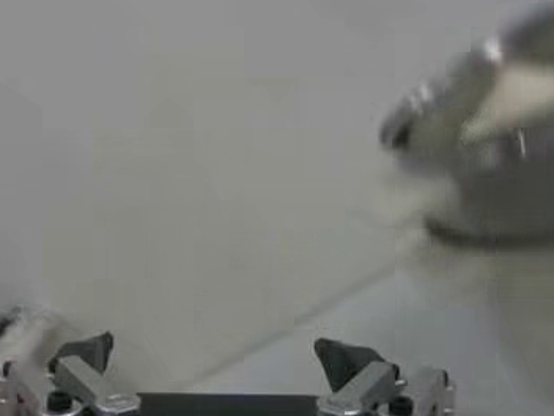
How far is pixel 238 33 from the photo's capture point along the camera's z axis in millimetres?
638

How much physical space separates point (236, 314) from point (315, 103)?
29.6cm

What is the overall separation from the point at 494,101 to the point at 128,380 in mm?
572

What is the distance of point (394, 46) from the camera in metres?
0.653

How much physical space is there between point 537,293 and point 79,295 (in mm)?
558

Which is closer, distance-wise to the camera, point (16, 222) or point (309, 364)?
point (309, 364)

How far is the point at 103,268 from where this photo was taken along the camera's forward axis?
683 mm

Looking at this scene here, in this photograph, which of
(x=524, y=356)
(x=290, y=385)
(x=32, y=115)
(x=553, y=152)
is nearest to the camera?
(x=553, y=152)

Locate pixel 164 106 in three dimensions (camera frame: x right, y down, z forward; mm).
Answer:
(-144, -129, 649)

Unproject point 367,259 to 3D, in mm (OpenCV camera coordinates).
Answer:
(115, 67, 702)

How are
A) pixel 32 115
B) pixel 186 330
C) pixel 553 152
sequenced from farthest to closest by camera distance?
pixel 186 330 → pixel 32 115 → pixel 553 152

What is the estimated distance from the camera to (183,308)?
2.295 feet

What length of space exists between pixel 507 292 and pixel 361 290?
34.5 centimetres

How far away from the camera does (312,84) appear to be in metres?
0.656

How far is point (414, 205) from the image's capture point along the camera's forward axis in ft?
1.104

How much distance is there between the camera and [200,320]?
704 mm

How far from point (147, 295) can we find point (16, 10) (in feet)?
1.335

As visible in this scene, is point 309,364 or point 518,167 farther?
point 309,364

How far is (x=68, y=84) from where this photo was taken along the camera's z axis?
63.6 cm

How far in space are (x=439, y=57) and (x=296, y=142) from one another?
195mm

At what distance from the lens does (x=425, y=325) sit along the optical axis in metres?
0.561

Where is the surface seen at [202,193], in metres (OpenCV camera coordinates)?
(-0.099, -0.019, 0.673)

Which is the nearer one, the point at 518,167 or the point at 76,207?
the point at 518,167
